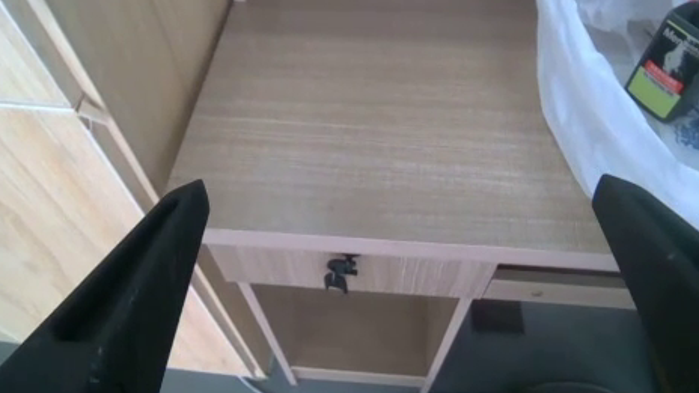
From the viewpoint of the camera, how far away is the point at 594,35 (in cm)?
55.4

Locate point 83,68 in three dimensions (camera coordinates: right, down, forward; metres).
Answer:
(-0.183, -0.088, 0.347)

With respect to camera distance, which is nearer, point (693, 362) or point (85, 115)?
point (693, 362)

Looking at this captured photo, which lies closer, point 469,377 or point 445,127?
point 445,127

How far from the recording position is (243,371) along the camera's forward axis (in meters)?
0.933

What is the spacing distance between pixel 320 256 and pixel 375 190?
8.0 centimetres

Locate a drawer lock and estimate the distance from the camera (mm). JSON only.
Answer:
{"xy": [341, 271], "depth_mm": 458}

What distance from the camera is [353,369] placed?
908 mm

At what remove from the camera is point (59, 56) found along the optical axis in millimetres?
334

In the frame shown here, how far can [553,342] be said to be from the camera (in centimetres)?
105.6

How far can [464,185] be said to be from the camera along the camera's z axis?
1.461 ft

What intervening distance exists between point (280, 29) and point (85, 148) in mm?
269

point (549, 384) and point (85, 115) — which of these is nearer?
point (85, 115)

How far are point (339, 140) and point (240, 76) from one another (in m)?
0.138

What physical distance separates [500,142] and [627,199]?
0.372 metres

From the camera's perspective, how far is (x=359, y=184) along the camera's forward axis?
1.465 feet

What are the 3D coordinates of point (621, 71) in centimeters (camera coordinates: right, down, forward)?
(29.0, -13.2, 53.0)

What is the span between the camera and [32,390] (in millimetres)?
72
